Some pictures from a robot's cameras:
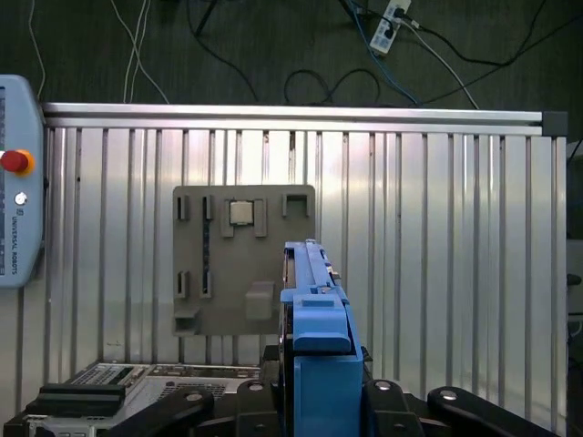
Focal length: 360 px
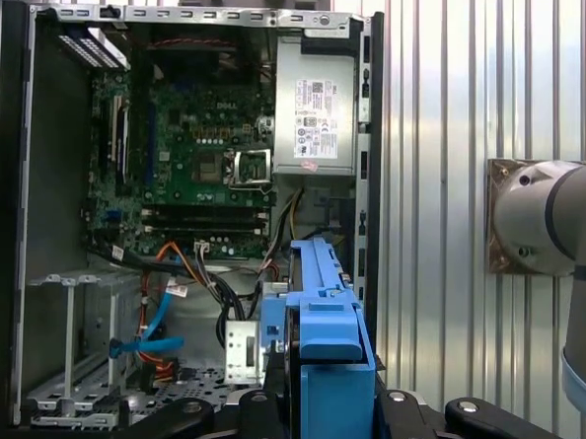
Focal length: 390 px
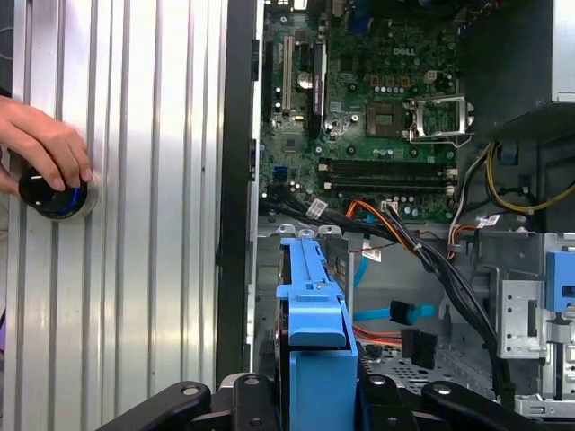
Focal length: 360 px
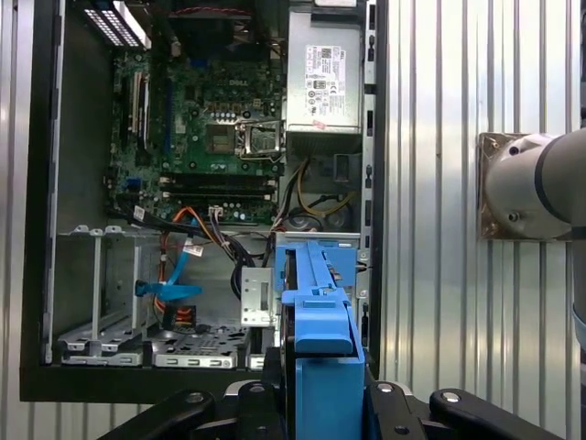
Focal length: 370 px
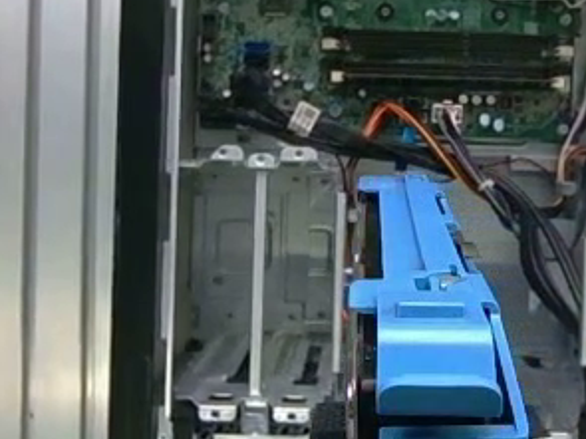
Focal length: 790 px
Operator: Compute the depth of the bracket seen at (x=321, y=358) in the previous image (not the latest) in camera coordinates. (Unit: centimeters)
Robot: Depth: 11.5cm.
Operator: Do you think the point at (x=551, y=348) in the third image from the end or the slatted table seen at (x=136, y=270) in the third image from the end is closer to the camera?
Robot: the point at (x=551, y=348) in the third image from the end
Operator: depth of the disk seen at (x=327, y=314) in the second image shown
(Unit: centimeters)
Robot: 12.5cm, roughly.
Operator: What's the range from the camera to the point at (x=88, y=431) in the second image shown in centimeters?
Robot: 35.9cm, roughly.
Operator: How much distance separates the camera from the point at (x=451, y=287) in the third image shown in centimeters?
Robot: 32.3cm or so.
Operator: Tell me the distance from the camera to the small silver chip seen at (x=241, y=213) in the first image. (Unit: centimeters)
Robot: 52.0cm, roughly.
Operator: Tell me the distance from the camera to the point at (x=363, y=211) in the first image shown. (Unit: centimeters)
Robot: Looks like 54.2cm.
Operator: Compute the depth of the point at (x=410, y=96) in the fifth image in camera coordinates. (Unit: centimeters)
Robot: Roughly 49.1cm.
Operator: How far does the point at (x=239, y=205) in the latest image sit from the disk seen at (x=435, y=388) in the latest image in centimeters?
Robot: Somewhere around 42.7cm.
